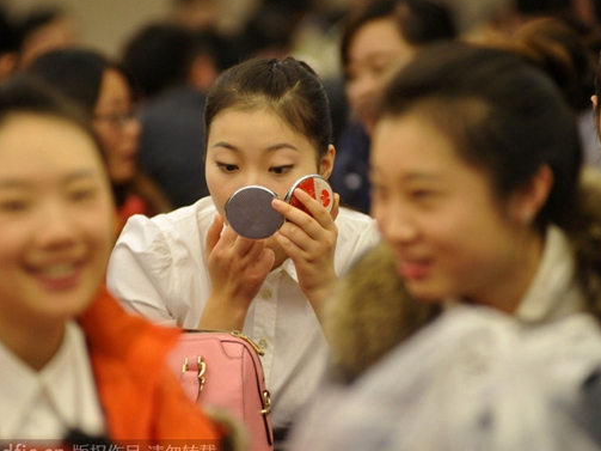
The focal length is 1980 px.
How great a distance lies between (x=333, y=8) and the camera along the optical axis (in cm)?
1545

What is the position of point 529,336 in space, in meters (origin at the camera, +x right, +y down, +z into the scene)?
(0.34, 0.16, 2.91)

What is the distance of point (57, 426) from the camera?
3.00 metres

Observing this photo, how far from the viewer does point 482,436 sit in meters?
2.72

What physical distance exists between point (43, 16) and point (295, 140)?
783 centimetres

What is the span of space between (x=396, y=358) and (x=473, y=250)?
0.25 metres

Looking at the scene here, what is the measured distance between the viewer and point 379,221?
3205mm

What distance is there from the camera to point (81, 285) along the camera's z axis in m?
3.02

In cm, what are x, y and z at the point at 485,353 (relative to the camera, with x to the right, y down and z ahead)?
(26, 18, 279)

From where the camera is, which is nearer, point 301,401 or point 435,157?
point 435,157

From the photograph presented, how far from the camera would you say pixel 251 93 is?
4.57 meters

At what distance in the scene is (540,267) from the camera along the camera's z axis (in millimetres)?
3182

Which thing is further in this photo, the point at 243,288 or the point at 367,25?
the point at 367,25

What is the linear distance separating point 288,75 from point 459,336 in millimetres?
1971

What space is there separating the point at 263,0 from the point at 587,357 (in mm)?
13027

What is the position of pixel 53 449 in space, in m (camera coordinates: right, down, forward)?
(-0.37, 0.33, 2.96)

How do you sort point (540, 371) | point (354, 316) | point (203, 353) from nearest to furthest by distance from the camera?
point (540, 371), point (354, 316), point (203, 353)

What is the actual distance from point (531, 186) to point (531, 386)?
18.7 inches

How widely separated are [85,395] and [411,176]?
2.00 feet

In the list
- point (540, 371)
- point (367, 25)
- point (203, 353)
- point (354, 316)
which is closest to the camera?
point (540, 371)

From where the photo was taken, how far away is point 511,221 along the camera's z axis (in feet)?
10.3

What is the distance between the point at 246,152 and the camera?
446cm

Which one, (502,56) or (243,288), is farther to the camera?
(243,288)
